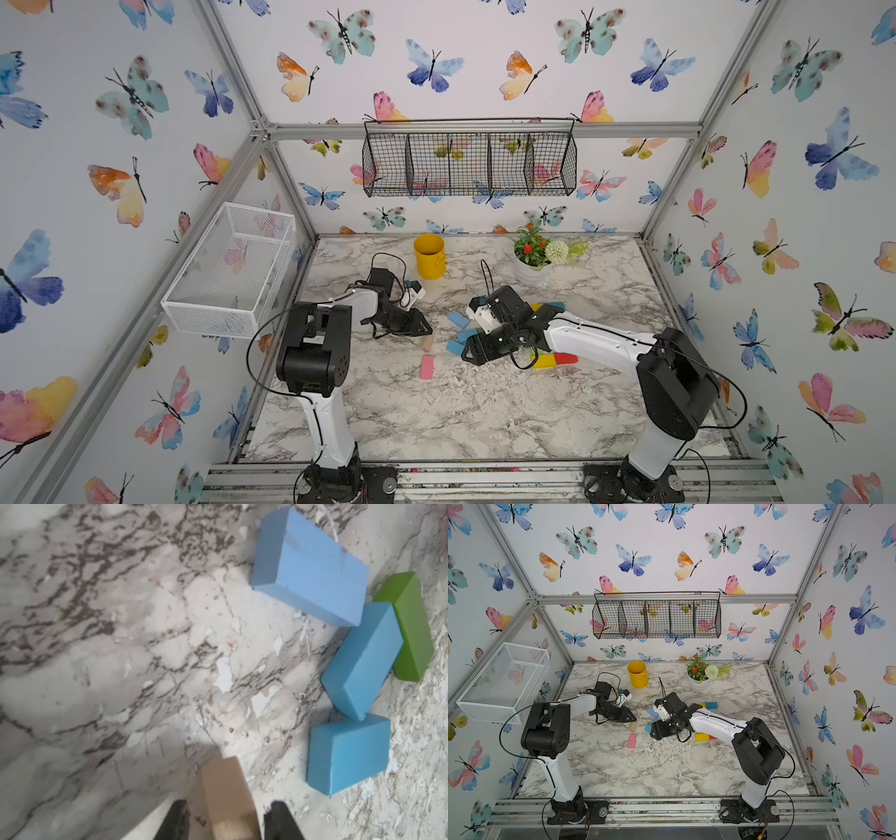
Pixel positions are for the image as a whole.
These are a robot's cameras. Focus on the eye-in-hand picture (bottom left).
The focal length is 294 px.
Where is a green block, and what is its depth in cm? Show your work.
Location: (407, 626)
Opposite edges: (392, 574), (417, 681)
Size in pixels = √((417 − 392)² + (681 − 574)²) = 110 px
Physical size ≈ 6.7 cm
Distance from the camera = focal length × physical size ÷ size in pixels = 294 × 6.7 ÷ 110 = 17.9 cm
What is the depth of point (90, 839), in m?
0.09
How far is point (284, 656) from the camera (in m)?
0.14
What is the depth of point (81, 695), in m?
0.09
